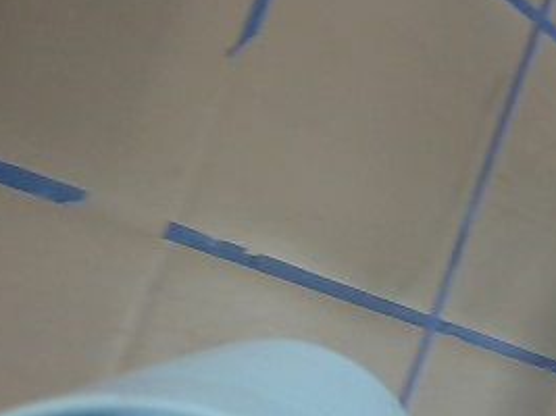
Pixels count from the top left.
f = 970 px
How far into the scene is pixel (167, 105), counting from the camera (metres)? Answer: 0.422
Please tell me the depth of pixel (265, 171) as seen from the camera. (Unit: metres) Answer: 0.441
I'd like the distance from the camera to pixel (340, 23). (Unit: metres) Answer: 0.441
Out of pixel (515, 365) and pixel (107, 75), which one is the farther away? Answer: pixel (515, 365)
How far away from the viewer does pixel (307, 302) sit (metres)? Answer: 0.471
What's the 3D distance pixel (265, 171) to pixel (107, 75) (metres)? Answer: 0.082
